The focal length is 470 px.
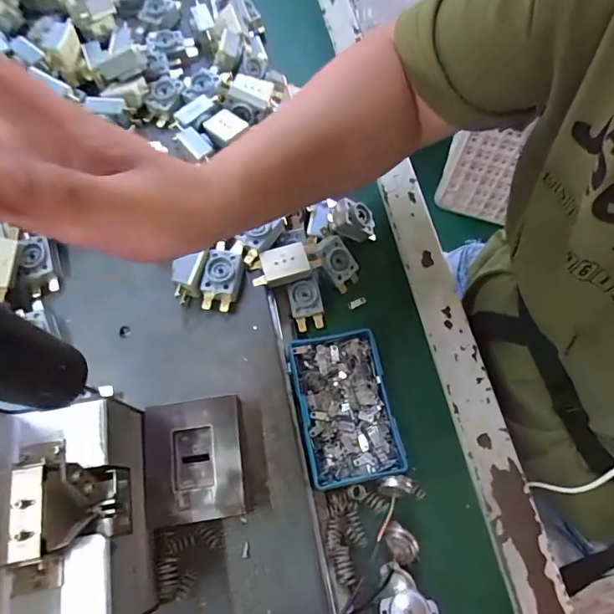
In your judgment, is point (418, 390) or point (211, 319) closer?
point (211, 319)

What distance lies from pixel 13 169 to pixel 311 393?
274 mm

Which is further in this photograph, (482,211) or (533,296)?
(482,211)

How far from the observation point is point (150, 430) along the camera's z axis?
1.078 feet

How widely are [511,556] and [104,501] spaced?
0.28 meters

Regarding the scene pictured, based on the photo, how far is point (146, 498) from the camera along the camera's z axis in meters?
0.31

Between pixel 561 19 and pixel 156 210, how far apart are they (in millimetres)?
233

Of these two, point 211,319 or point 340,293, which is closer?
point 211,319

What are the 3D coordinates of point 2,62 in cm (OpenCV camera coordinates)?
(-10.6, -8.5, 16.2)

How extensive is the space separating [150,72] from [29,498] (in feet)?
1.25

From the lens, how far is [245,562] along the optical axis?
0.31m

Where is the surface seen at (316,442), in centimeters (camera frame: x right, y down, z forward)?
(0.7, 10.6, 36.2)

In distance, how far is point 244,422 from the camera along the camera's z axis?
13.75 inches

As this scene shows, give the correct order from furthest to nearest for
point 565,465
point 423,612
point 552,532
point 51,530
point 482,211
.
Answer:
1. point 482,211
2. point 552,532
3. point 565,465
4. point 423,612
5. point 51,530

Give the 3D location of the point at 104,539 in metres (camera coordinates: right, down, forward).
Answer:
(-0.110, 0.126, 0.252)

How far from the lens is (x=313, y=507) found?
1.096 feet

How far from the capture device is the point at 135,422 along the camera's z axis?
32.7 centimetres

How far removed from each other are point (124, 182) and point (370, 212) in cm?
28.5

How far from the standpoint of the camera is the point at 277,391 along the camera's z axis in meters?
0.36

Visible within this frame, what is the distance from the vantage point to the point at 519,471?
1.182 feet

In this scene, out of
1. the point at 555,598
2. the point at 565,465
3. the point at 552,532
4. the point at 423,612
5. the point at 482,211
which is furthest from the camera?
the point at 482,211

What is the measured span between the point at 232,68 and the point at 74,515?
0.41m

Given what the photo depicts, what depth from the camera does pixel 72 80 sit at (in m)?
0.45
